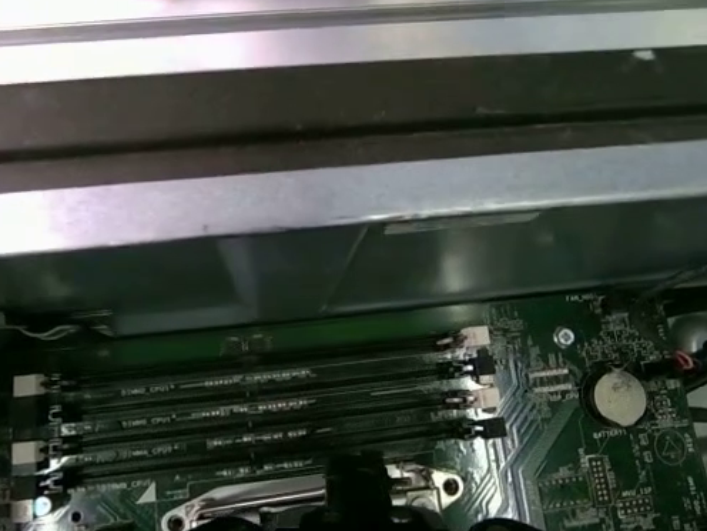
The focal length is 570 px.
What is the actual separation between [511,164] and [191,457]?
0.541 feet

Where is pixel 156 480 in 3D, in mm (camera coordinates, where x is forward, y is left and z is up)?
(188, 67, -73)

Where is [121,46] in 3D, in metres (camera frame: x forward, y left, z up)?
(0.240, 0.102, 0.096)

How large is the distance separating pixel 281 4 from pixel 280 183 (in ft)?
0.748

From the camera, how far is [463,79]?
64 mm

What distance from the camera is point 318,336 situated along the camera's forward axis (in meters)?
0.205

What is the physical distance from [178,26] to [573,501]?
0.250 m

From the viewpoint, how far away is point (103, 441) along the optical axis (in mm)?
187

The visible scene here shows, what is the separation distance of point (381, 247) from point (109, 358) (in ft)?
0.416

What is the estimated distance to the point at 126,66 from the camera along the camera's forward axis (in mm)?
236

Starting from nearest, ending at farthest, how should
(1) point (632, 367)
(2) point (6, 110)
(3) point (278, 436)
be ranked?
1. (2) point (6, 110)
2. (3) point (278, 436)
3. (1) point (632, 367)

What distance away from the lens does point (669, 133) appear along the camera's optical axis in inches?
2.66

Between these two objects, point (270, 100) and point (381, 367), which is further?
point (381, 367)

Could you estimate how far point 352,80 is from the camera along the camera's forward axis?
62mm

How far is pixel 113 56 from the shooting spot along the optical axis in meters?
0.238

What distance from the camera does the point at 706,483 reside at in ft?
0.703

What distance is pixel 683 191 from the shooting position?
0.067 m

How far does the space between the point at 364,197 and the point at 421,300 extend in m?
0.146

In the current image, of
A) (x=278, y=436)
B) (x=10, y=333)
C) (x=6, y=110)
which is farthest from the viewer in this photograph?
(x=278, y=436)

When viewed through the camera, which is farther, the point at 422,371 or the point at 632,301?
the point at 632,301

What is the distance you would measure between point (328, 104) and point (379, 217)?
13 millimetres

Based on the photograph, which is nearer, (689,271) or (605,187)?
(605,187)

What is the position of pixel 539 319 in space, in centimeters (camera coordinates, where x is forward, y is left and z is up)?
(22.0, -7.1, -2.0)
